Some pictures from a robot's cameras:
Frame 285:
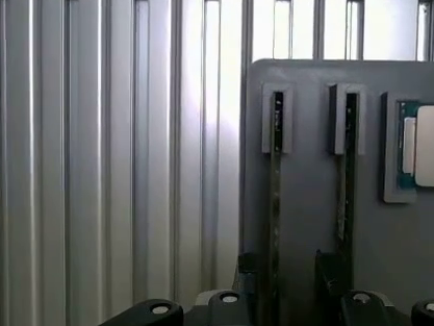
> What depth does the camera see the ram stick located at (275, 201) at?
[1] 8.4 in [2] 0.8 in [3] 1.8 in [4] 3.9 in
[1] 8.4 in
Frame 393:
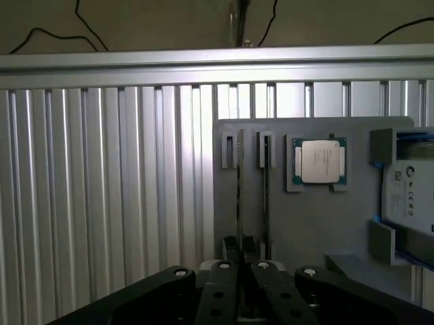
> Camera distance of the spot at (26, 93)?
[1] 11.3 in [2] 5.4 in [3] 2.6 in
[1] 11.3 in
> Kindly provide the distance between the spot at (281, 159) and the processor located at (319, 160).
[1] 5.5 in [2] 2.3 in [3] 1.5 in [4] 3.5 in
[3] 1.5 in
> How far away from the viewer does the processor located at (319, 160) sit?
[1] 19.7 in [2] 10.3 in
[2] 10.3 in
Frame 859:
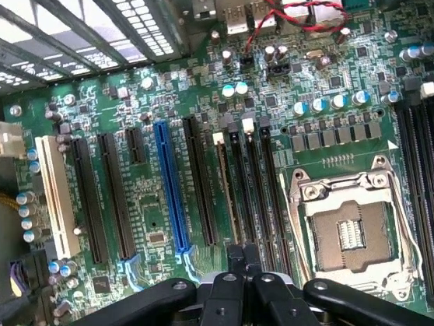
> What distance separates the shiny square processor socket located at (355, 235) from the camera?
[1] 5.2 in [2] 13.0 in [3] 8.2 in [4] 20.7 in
[3] 8.2 in
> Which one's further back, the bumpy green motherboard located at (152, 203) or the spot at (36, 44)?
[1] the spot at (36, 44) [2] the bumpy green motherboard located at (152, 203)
[2] the bumpy green motherboard located at (152, 203)
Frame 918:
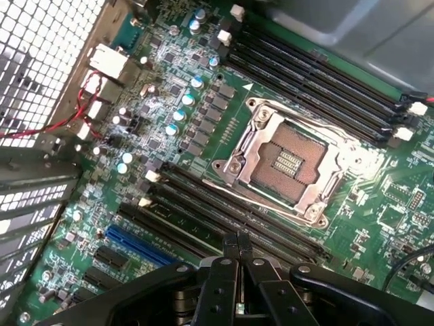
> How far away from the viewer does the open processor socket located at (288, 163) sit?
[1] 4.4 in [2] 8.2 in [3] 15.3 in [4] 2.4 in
[2] 8.2 in
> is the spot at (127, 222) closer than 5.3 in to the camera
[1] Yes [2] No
[2] No
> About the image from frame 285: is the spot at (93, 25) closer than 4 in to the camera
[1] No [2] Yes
[1] No
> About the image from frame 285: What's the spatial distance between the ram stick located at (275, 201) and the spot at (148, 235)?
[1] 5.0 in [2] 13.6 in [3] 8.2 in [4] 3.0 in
[4] 3.0 in
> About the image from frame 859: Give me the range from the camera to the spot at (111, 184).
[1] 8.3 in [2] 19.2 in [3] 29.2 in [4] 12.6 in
[1] 8.3 in
